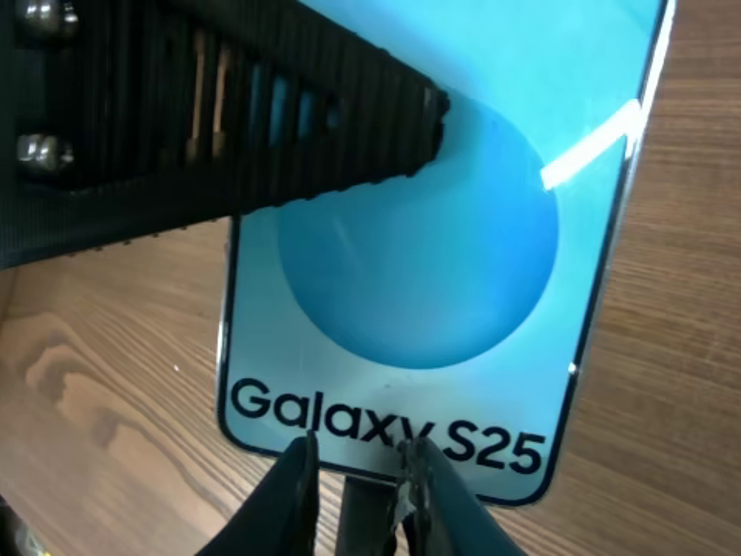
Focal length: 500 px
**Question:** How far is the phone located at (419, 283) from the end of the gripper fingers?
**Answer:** 4 centimeters

